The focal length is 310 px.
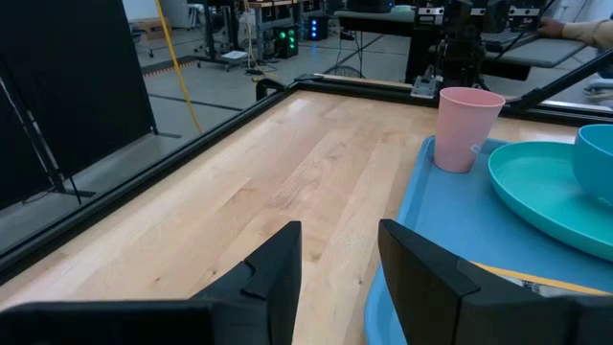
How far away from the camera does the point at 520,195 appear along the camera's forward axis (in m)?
0.404

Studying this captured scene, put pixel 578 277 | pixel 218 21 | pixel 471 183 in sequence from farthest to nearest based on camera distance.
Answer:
pixel 218 21 > pixel 471 183 > pixel 578 277

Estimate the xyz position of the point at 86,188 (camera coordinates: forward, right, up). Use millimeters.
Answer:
(2059, -1491, -85)

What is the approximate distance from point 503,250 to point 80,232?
46.3 cm

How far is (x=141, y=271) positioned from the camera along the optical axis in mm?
300

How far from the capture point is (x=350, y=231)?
1.170ft

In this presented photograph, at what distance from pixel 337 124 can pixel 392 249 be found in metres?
0.557

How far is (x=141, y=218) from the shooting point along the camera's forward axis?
0.367m

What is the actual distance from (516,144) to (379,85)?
416 mm

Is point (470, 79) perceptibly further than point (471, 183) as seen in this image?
Yes

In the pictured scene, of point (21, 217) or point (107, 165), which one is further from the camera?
point (107, 165)

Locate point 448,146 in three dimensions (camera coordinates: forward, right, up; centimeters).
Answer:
(45.0, 20.3, 4.3)

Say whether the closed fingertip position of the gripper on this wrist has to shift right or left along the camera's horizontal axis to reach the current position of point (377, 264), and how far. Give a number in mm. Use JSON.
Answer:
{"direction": "right", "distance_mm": 60}

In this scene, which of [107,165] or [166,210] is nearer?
[166,210]

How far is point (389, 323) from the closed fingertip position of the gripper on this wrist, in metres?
0.189

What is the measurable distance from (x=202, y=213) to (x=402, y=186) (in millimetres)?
272

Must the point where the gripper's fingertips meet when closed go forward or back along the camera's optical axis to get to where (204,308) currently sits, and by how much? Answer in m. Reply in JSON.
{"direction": "back", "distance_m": 0.074}

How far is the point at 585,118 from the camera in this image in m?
0.648

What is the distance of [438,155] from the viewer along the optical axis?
474 mm

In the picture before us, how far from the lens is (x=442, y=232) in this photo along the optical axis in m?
0.354

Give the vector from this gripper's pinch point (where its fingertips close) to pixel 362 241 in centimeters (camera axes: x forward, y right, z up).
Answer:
(23.5, 4.9, -5.4)

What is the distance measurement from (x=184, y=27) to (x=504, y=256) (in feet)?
18.250

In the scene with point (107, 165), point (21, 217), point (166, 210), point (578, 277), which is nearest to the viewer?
point (578, 277)

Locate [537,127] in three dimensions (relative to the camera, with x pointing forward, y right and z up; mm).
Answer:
(639, 476, 99)

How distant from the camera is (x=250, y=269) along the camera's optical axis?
7.0cm

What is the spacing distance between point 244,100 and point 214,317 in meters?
3.459

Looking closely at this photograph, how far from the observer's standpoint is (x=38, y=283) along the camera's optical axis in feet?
0.933
